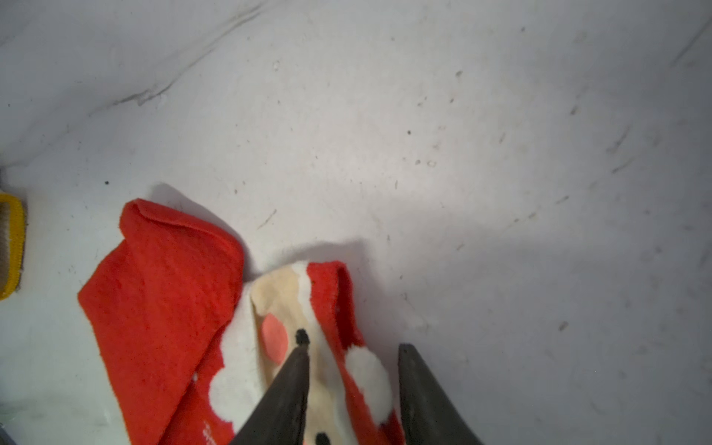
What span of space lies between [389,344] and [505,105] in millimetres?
94

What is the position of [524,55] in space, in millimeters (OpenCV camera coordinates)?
(60, -52, 86)

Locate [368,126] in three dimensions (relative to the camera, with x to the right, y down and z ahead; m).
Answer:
(0.007, -0.035, 0.103)

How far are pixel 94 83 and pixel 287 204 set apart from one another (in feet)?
0.538

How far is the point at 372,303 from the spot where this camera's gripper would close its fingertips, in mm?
21

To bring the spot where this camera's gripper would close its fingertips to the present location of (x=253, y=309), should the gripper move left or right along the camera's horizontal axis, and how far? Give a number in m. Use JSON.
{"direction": "left", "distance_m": 0.044}

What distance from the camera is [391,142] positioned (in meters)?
0.100

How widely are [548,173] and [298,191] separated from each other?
0.310ft

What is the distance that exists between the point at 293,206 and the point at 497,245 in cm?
8.4

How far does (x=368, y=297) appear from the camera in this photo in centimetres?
10.3

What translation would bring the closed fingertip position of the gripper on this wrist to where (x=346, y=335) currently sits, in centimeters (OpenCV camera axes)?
(-0.2, -0.9, 0.0)

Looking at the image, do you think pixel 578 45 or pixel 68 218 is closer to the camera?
pixel 578 45

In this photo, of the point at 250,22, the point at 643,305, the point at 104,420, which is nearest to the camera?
the point at 643,305

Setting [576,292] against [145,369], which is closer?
[576,292]

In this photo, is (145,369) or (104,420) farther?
(104,420)

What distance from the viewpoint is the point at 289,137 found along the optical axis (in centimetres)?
11.4

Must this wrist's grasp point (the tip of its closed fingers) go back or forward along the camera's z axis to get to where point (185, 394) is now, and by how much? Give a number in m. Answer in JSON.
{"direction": "forward", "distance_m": 0.024}

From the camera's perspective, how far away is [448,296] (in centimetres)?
9.3

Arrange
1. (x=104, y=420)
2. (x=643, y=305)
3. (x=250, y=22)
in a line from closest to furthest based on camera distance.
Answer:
1. (x=643, y=305)
2. (x=250, y=22)
3. (x=104, y=420)

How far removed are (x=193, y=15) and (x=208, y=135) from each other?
0.062 meters

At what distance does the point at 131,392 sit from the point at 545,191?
0.664ft

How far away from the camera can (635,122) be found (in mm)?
76

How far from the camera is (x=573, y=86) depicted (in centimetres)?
8.1

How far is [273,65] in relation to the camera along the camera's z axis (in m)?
0.117

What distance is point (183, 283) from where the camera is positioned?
12.0cm

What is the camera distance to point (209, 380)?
117 mm

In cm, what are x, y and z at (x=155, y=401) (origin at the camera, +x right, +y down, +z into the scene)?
(-9.5, 8.4, 12.1)
